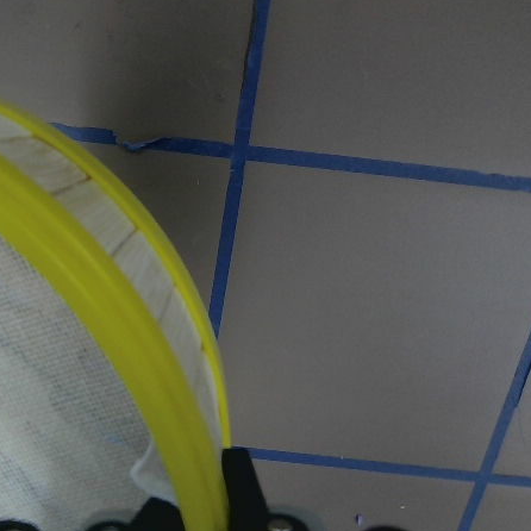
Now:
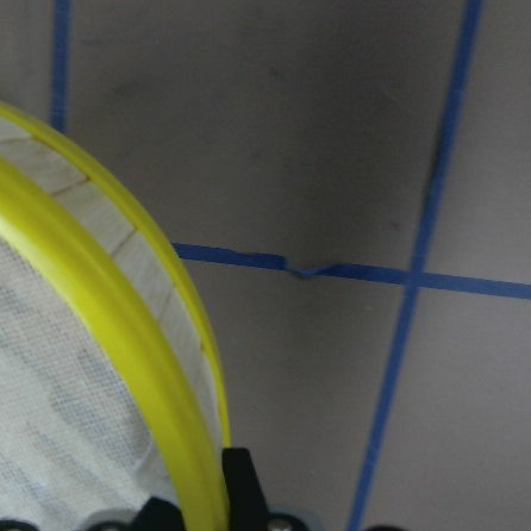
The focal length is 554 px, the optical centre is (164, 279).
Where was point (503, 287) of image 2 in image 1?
[325, 161]
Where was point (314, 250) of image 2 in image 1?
[142, 124]
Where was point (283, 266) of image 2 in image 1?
[113, 140]
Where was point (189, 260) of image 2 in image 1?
hidden
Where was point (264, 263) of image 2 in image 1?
[95, 137]
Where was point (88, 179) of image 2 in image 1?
moved
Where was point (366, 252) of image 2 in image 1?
[191, 126]
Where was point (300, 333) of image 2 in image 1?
hidden
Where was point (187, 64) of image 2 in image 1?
out of view
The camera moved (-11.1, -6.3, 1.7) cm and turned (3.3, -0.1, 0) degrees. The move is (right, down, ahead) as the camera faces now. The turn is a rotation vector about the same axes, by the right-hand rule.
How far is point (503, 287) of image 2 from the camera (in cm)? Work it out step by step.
Same point in image 1: (325, 161)
Lens distortion: small
Without the rotation = (325, 161) rotated by (-3.3, 0.1, 0) degrees = (324, 194)
Shift in x = 324 - 503 = -179 px
Pixels from centre = 324 - 164 = 160 px
Depth = (focal length * move right - pixels from centre * move ahead) / shift = (554 * (-11.1) - 160 * 1.7) / (-179) = (-6149.4 - 272) / (-179) = -6421.4 / (-179) = 35.9 cm
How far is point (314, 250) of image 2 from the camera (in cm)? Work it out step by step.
Same point in image 1: (142, 124)
Lens distortion: small
Without the rotation = (142, 124) rotated by (-3.3, 0.1, 0) degrees = (143, 158)
Shift in x = 143 - 314 = -171 px
Pixels from centre = 143 - 164 = -21 px
Depth = (focal length * move right - pixels from centre * move ahead) / shift = (554 * (-11.1) - (-21) * 1.7) / (-171) = (-6149.4 - (-35.7)) / (-171) = -6113.7 / (-171) = 35.8 cm
